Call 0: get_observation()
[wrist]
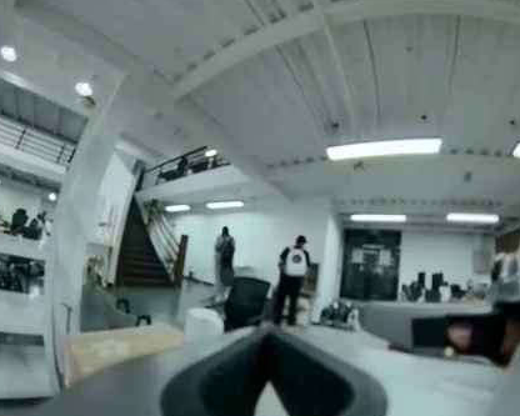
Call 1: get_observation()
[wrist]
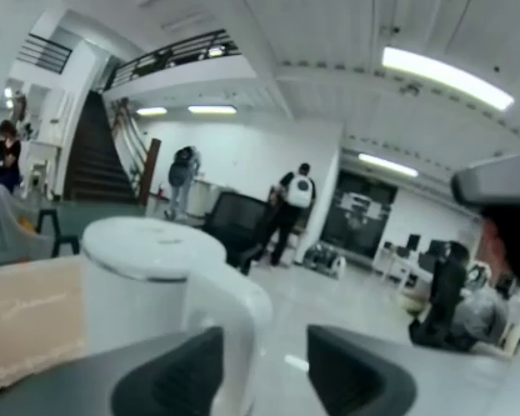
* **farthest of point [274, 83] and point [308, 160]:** point [308, 160]
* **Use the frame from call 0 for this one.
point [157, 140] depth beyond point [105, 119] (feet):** 18.7
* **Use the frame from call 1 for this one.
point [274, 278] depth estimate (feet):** 7.9
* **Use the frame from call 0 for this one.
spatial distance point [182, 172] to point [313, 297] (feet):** 15.9
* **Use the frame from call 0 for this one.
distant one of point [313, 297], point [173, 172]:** point [173, 172]
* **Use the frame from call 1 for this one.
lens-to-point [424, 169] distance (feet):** 10.6
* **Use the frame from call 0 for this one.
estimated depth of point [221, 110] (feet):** 7.4
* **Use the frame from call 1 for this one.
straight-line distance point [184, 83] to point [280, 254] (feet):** 11.1
